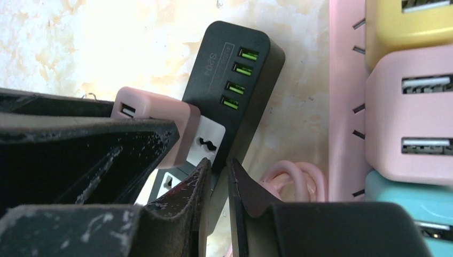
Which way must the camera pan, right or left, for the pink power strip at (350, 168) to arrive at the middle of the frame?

right

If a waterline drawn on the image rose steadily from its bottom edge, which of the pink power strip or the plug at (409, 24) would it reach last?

the plug

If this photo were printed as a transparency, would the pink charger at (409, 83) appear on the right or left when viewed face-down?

left

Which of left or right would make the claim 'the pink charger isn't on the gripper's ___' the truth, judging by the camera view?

left

